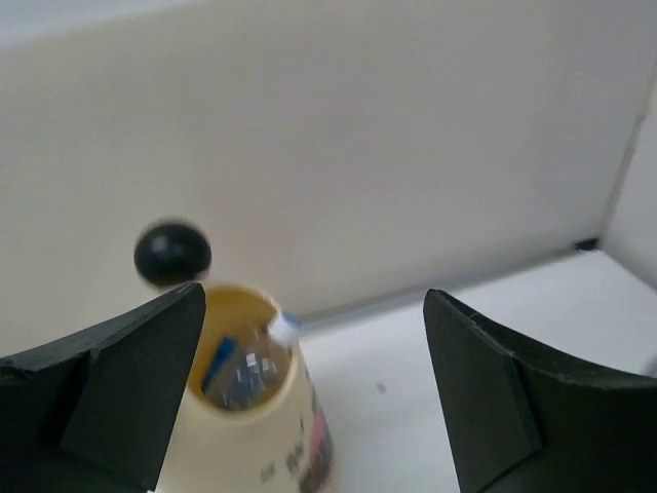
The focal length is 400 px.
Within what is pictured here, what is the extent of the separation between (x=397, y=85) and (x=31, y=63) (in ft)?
1.464

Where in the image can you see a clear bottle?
(244, 376)

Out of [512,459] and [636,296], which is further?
[636,296]

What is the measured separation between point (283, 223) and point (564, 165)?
50.4cm

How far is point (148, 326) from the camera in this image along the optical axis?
106 mm

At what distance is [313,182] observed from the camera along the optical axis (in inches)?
24.54

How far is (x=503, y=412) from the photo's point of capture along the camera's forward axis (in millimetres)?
82

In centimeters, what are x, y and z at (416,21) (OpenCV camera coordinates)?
(11.1, -29.1, 50.7)

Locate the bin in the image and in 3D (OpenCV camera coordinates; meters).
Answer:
(257, 453), at (-0.064, 0.182, 0.360)

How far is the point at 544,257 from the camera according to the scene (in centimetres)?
82.0

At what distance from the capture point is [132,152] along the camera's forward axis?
0.536 metres

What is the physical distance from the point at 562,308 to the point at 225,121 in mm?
643

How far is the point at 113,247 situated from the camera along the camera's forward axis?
61.8 centimetres

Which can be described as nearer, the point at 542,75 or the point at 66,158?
the point at 66,158

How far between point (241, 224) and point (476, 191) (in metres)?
0.406

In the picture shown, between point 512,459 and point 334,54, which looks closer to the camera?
point 512,459

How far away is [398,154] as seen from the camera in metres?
0.626

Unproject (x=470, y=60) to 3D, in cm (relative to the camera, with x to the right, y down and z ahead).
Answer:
(19.8, -26.5, 55.7)

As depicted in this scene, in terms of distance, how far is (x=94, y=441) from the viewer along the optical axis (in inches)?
3.25
